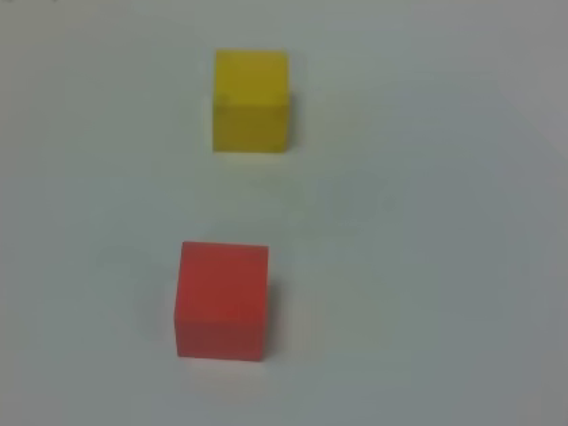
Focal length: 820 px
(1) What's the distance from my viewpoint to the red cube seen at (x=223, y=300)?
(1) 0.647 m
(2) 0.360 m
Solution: (2)
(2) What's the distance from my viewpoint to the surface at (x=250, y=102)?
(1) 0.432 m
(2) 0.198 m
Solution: (1)
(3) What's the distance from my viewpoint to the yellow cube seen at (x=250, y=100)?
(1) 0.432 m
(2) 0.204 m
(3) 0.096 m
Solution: (1)
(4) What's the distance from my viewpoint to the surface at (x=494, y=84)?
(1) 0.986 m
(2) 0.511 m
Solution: (2)
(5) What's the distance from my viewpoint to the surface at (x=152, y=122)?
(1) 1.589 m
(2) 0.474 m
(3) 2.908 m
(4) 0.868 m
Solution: (2)
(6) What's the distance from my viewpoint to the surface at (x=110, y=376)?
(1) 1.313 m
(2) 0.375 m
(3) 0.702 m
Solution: (2)
